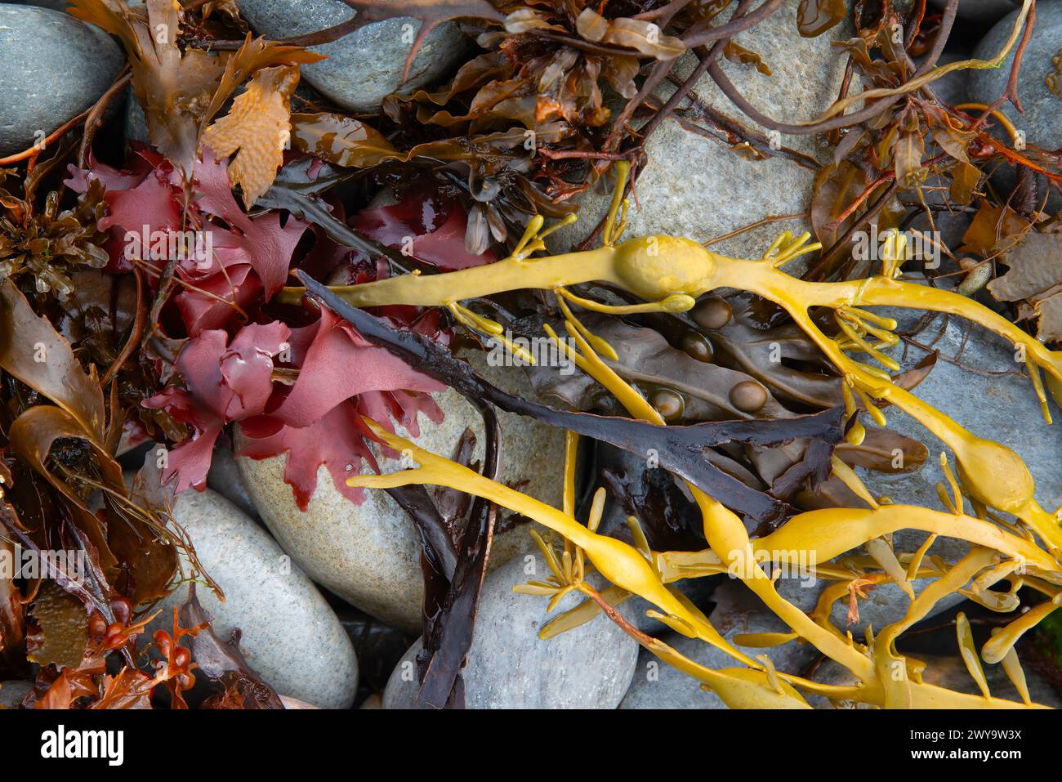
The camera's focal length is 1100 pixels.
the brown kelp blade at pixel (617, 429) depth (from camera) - 0.260 m
